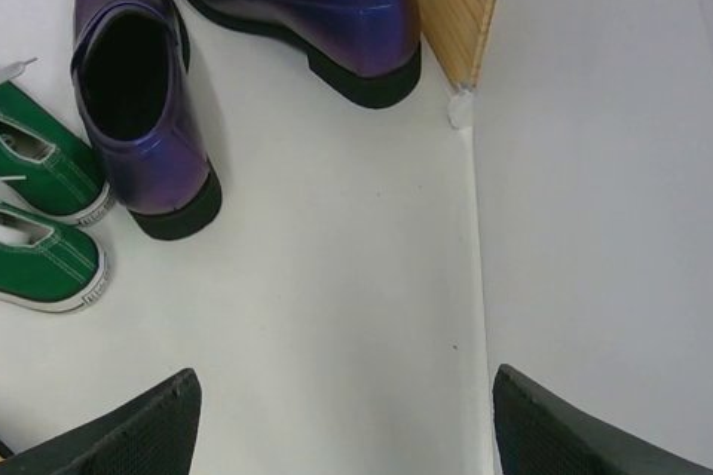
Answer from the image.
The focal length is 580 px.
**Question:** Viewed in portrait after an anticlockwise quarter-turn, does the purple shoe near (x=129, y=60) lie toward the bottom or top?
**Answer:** Bottom.

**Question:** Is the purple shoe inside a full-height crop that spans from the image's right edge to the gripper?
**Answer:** No.

